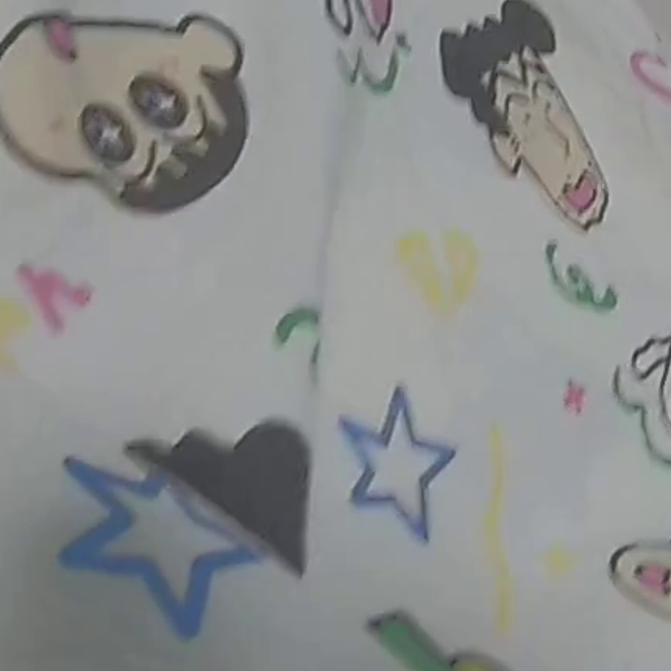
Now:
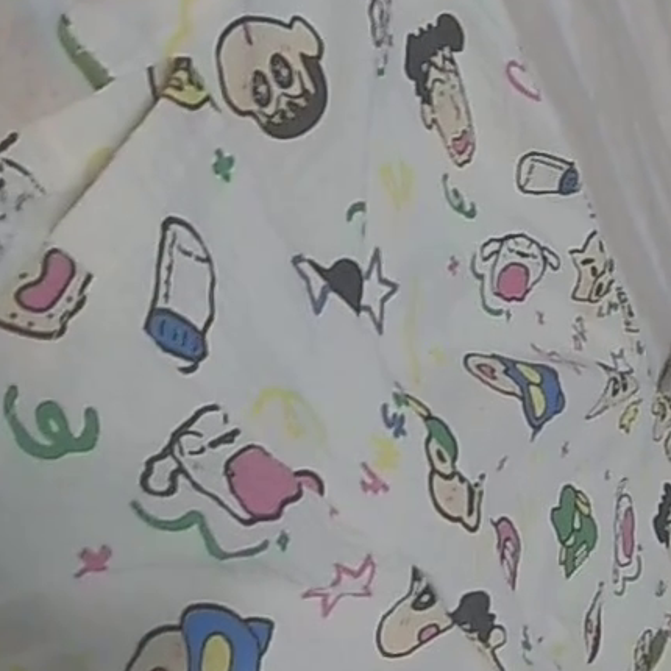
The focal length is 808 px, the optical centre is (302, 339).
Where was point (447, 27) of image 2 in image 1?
[520, 19]
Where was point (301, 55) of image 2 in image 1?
[203, 72]
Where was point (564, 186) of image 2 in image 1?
out of view
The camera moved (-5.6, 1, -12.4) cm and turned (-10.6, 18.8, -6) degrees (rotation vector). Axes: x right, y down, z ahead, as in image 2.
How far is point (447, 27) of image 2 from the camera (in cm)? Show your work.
In image 1: (520, 19)
Lens distortion: too large to triangulate
Depth by eye ≈ 31.5 cm
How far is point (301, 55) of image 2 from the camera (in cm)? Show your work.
In image 1: (203, 72)
Lens distortion: too large to triangulate
Depth by eye ≈ 23.9 cm
